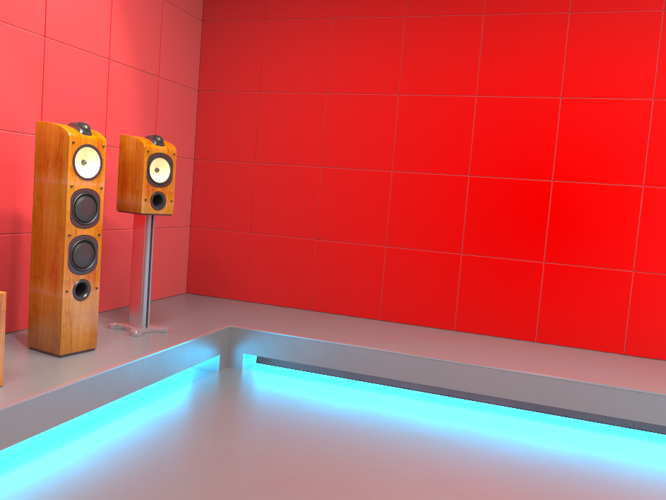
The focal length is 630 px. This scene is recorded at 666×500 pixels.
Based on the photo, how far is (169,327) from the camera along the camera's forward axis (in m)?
3.52

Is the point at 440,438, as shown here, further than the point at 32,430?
Yes

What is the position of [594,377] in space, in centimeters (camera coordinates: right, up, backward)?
(132, -64, -318)

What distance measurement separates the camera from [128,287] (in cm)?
401

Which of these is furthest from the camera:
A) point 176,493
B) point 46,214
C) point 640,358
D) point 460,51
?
point 460,51

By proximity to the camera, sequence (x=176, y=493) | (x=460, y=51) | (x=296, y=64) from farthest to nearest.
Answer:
(x=296, y=64) → (x=460, y=51) → (x=176, y=493)

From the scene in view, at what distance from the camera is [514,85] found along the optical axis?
3.87 metres

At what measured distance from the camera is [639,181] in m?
3.68

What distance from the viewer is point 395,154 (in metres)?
4.13

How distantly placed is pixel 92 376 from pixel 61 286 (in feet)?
1.49

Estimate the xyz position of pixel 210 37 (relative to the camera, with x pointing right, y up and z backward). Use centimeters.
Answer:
(-89, 153, -451)

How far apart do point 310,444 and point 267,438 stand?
0.19 meters

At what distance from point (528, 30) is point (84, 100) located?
2.65 metres

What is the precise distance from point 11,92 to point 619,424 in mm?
3441

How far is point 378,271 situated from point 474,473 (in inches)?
73.5

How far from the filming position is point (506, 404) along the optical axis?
134 inches

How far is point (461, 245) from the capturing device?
4026 millimetres

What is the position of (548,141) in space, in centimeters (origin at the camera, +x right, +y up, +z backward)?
(131, 66, -383)

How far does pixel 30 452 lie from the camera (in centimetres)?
237

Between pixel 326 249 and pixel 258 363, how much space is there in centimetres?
93

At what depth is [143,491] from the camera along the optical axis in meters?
2.15

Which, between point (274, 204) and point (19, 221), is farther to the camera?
point (274, 204)

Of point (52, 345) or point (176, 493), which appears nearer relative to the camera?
point (176, 493)
